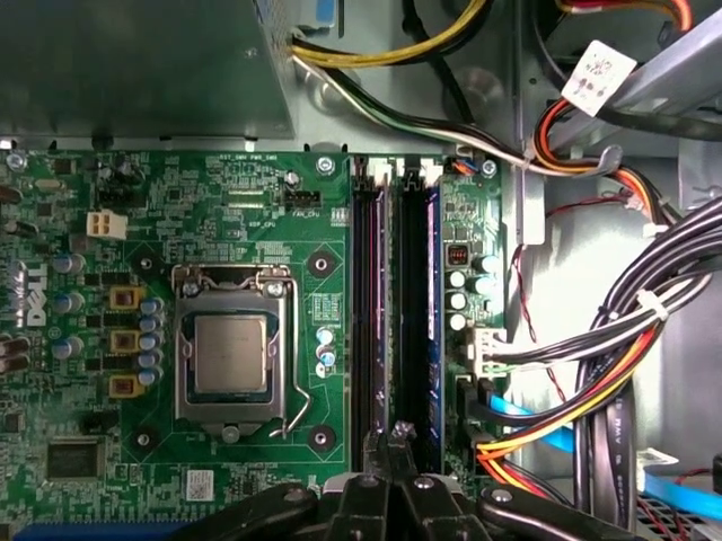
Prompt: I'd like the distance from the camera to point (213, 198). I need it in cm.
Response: The depth is 19.4 cm.

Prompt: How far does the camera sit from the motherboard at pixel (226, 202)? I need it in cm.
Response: I'd say 19.4 cm.

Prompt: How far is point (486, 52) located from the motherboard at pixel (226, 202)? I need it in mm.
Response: Straight line: 141 mm.

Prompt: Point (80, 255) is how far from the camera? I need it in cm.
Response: About 19.0 cm from the camera.

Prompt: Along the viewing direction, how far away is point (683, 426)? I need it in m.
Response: Approximately 0.217 m.

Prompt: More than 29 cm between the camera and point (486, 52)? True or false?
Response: False

